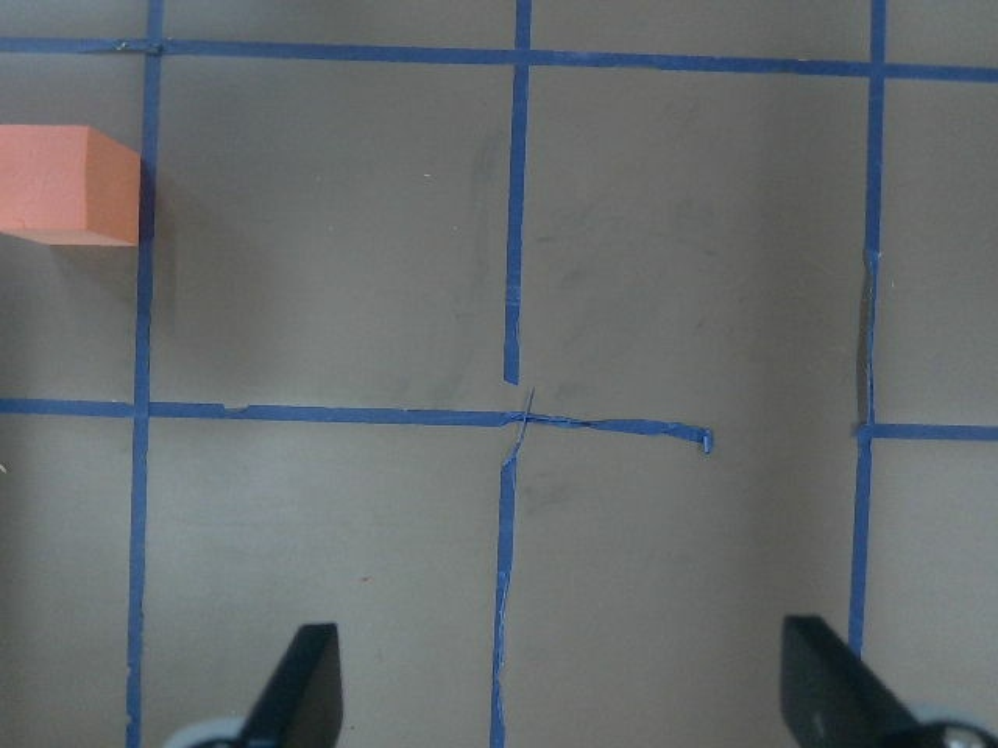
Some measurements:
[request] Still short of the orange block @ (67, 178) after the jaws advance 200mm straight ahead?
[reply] Yes
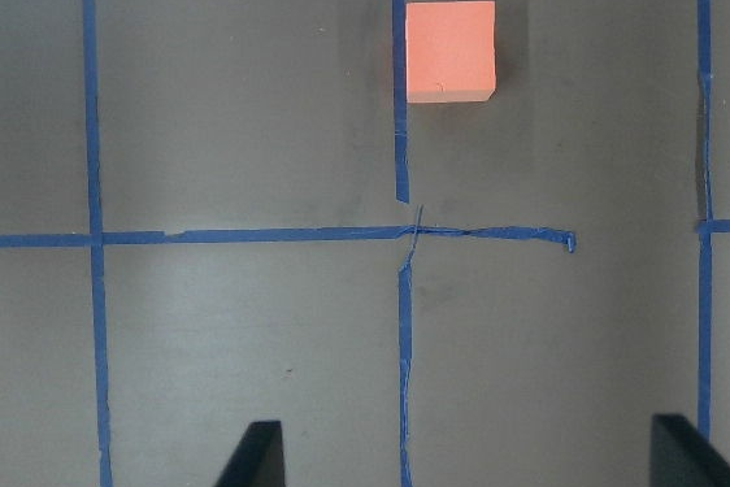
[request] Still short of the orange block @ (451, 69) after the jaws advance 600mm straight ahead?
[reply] No
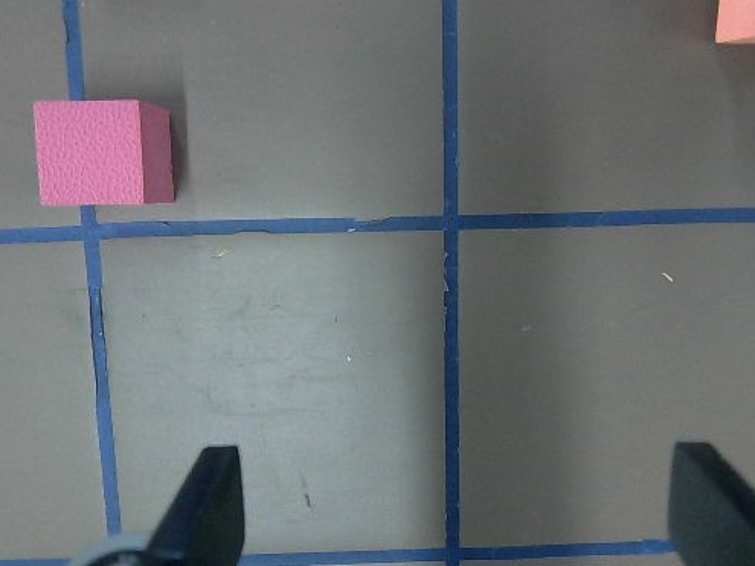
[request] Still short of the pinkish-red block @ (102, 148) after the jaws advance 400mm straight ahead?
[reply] No
